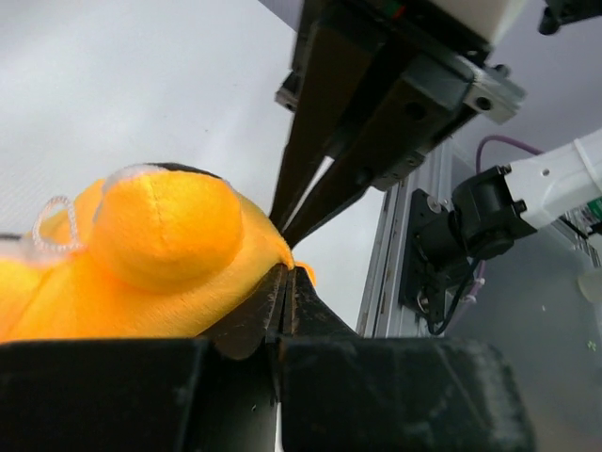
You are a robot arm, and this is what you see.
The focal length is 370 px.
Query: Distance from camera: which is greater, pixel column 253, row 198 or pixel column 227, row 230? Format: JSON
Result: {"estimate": "pixel column 253, row 198"}
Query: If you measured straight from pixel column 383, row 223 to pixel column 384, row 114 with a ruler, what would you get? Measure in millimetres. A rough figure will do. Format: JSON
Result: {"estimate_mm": 380}
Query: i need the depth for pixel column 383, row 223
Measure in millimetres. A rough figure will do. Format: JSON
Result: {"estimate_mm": 492}
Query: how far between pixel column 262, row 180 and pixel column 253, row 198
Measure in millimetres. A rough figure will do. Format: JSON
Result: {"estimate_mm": 29}
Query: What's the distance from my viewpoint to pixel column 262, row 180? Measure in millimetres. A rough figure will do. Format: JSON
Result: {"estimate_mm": 407}
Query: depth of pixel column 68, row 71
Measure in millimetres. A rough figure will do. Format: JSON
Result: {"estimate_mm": 335}
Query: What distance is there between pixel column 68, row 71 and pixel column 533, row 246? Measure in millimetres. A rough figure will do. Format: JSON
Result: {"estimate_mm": 789}
